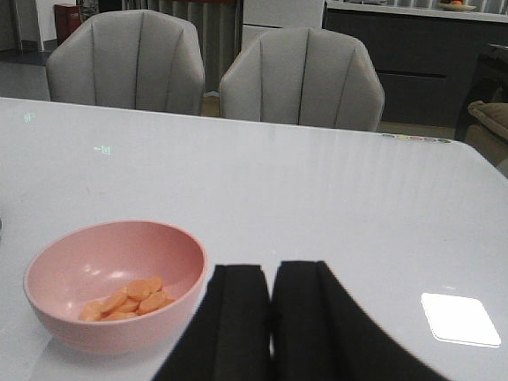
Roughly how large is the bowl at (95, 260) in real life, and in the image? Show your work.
True span ≈ 13.3 cm
Opposite edges: (38, 319), (204, 250)
Span in pixels = √((204 − 38)² + (319 − 250)²) = 180 px
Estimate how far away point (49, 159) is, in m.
0.66
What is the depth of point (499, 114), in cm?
147.8
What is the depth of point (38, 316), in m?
0.30
